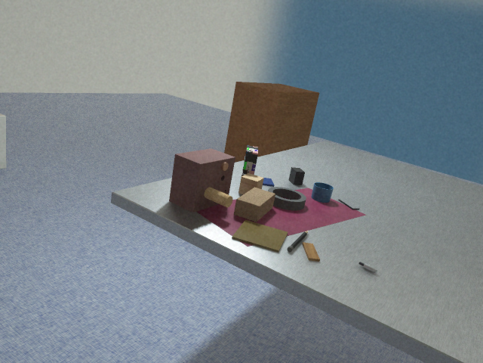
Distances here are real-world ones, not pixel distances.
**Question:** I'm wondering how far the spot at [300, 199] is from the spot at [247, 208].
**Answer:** 7.4 inches.

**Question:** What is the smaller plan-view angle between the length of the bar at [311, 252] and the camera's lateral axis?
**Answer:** 87°.

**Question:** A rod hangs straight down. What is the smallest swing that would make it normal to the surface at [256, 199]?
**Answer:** 0°.

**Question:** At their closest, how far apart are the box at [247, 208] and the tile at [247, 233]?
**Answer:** 0.5 inches.

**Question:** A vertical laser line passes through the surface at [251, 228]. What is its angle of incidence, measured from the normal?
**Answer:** 0°.

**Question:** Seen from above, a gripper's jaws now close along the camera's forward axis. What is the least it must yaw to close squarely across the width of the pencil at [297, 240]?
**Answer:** 63°.

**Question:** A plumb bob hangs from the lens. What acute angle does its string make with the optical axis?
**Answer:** 72°.

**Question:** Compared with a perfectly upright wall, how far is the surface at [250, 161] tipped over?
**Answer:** 0°.

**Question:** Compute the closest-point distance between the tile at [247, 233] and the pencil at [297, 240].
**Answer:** 0.5 inches.

